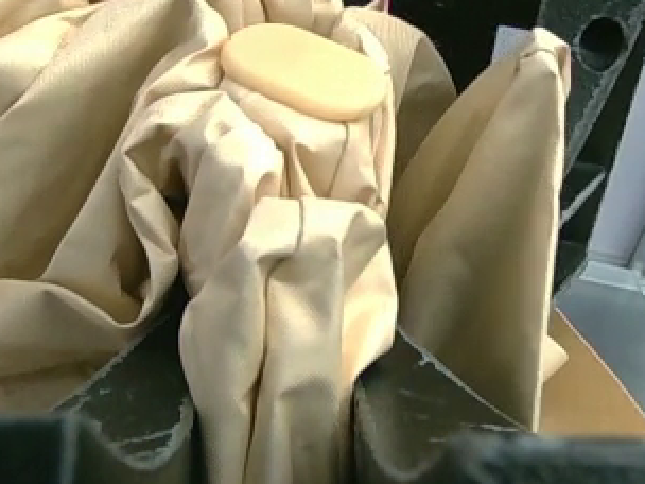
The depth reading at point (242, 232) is 3.3 inches.
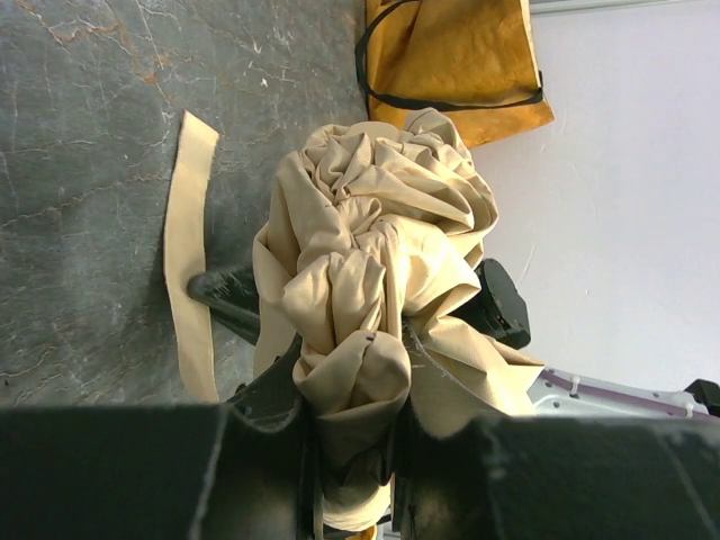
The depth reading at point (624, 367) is 30.1 inches.
